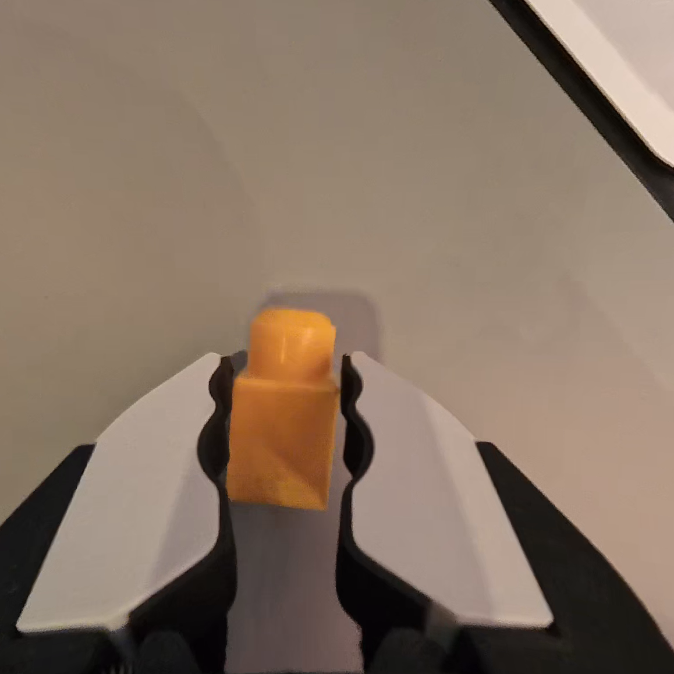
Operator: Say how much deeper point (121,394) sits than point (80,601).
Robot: 11.3 centimeters.
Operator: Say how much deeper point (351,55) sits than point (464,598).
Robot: 15.8 centimeters.
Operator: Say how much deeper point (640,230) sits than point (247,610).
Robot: 5.8 centimeters.
